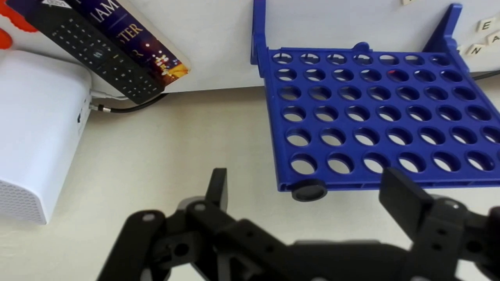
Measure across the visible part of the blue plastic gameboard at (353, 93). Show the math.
Actual size ~ 24.4 cm
Opposite edges: (266, 95), (482, 92)
Size in pixels = sqrt((482 - 266)**2 + (95 - 92)**2) = 216 px
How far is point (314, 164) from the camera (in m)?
0.254
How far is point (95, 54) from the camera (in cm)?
35.8
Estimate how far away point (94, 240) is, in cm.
38.2
